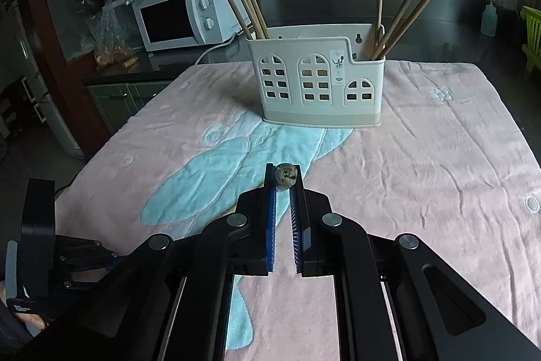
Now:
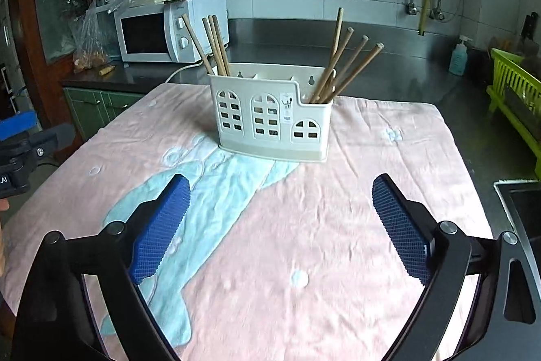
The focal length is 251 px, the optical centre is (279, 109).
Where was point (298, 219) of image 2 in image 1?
[363, 187]
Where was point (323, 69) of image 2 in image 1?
[370, 26]
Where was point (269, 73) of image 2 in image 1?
[313, 33]
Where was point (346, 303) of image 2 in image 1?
hidden
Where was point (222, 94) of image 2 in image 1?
[264, 60]
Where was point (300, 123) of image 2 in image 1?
[353, 84]
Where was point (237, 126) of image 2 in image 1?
[284, 94]
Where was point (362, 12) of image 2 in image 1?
out of view
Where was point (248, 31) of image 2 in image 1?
[273, 7]
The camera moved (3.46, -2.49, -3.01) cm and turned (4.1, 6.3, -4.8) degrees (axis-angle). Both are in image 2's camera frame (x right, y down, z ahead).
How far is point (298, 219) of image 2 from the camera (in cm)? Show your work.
Match in image 1: (363, 187)
Lens distortion: too large to triangulate
Depth ≈ 30.7 cm
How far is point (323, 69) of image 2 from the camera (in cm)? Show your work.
Match in image 1: (370, 26)
Lens distortion: too large to triangulate
Depth ≈ 38.9 cm
